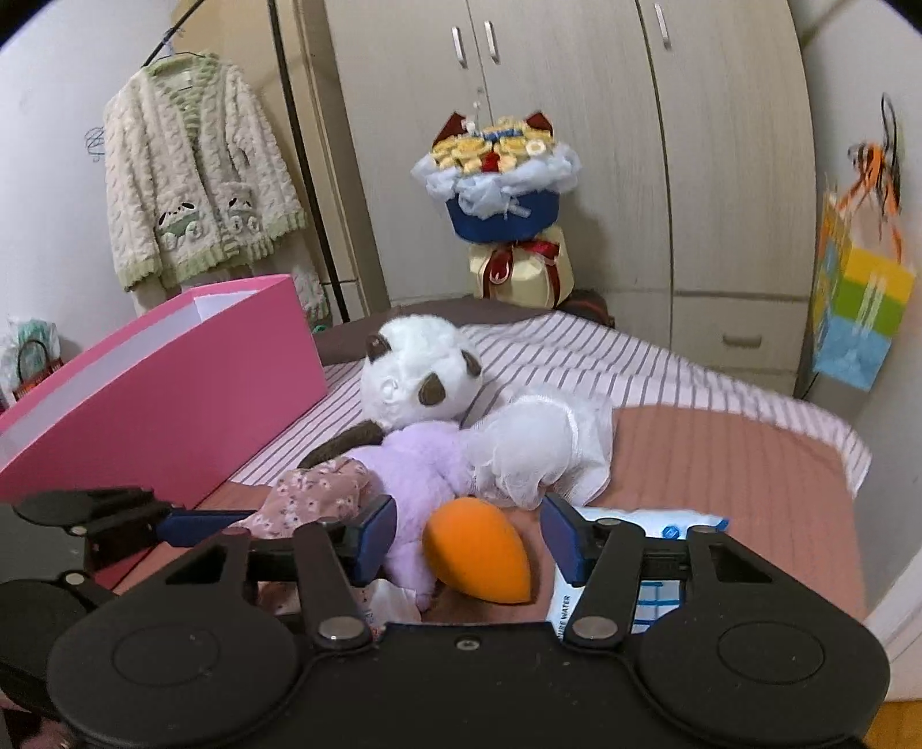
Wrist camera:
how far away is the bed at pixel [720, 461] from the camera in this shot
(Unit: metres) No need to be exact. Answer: 0.22 metres or so.
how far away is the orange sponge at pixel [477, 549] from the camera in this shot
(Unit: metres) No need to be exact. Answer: 0.17 metres or so.
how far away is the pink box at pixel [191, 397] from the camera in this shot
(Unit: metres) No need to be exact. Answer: 0.25 metres or so.
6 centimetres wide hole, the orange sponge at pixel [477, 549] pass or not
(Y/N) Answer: Y
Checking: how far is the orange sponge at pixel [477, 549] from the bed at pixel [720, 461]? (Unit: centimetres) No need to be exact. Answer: Estimated: 16 centimetres.
